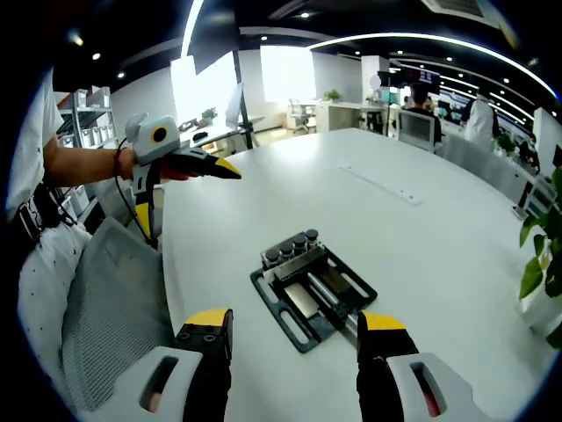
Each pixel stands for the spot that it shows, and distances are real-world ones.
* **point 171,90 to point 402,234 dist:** 477.0 centimetres.
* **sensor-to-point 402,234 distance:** 33.6 centimetres.
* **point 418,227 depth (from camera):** 34.6 centimetres.
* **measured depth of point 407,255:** 29.3 centimetres.
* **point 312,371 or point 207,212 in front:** Point 312,371.
